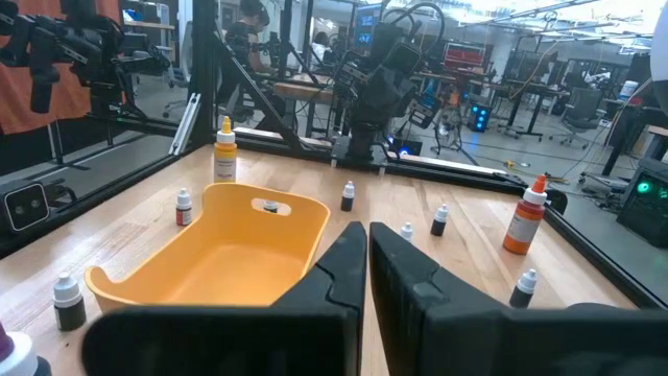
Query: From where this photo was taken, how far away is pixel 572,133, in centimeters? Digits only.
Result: 360
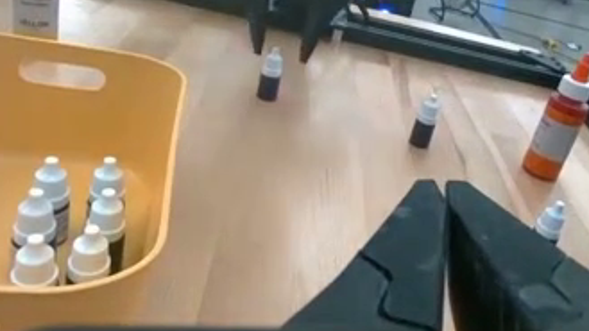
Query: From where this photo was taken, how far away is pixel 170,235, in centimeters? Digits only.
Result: 36
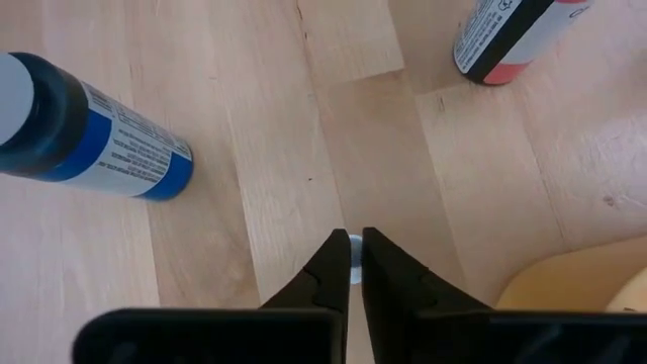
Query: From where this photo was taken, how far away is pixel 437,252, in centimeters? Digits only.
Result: 15
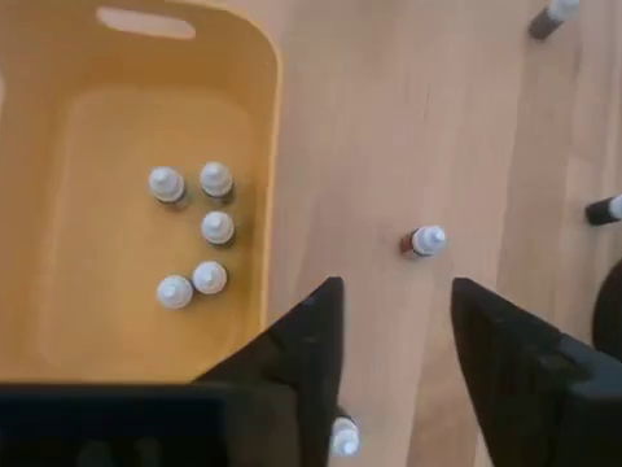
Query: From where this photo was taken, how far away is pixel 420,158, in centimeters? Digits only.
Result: 30
